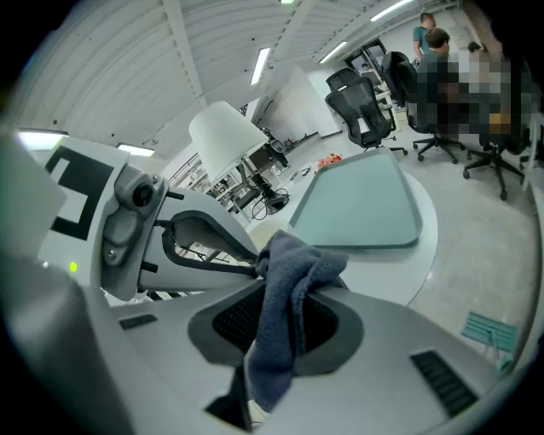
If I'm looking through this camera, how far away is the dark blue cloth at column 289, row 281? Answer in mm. about 84 mm
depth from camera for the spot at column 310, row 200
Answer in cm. about 33.2 cm
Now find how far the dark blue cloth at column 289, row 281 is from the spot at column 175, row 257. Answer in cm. about 8.8 cm
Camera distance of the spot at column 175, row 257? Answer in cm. about 8.4 cm
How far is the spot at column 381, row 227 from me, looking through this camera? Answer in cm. about 15.1 cm
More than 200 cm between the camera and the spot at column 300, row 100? yep
